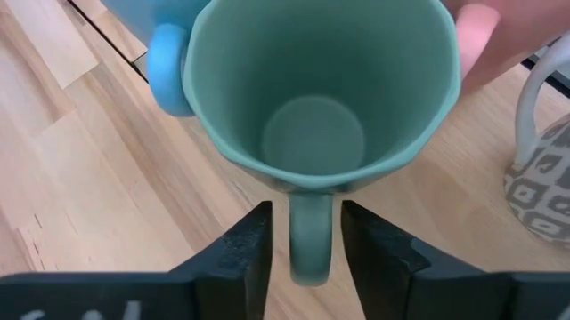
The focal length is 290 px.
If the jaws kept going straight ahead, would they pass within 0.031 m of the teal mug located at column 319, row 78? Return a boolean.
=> False
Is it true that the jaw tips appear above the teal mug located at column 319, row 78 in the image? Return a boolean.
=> False.
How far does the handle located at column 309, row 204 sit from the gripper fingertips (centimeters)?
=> Close to 2 cm.
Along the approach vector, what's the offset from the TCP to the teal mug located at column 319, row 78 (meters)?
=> Looks like 0.05 m.
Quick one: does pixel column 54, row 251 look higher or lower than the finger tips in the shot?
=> In the shot, pixel column 54, row 251 appears lower than the finger tips.
